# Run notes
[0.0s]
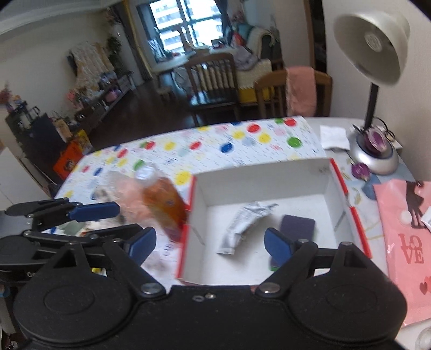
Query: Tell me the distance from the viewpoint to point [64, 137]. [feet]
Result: 7.1
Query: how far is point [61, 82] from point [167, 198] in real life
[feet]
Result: 11.4
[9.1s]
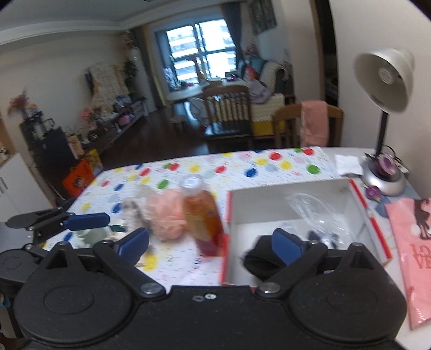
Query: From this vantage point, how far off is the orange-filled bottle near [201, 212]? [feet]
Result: 1.1
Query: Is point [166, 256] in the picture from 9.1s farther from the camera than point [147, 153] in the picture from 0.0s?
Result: Nope.
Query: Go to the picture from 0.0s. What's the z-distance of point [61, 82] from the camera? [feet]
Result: 7.4
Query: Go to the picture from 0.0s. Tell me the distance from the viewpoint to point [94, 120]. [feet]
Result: 9.1
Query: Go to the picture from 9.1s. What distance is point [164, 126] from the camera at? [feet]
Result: 11.6
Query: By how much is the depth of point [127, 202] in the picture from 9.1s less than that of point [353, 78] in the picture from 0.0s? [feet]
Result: 0.5
